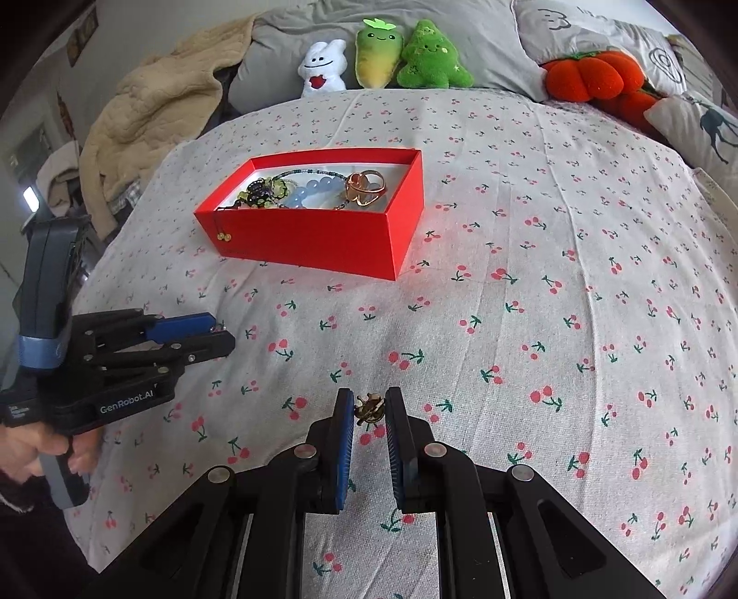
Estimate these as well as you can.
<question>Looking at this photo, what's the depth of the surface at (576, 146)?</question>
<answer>Looks like 10.0 in.</answer>
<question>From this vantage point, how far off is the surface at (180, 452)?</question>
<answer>The surface at (180, 452) sits about 5.3 in away.</answer>
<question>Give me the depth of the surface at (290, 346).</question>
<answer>Estimated at 6.8 in.</answer>
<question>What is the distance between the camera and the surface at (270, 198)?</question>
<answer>I'd say 8.3 in.</answer>
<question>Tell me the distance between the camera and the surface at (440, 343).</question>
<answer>Roughly 6.0 in.</answer>
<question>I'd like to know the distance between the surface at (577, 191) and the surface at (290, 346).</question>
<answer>Around 12.5 in, point to point.</answer>
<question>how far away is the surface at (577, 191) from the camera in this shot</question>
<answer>8.7 in from the camera.</answer>
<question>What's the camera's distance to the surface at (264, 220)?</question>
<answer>Its depth is about 7.2 in.</answer>
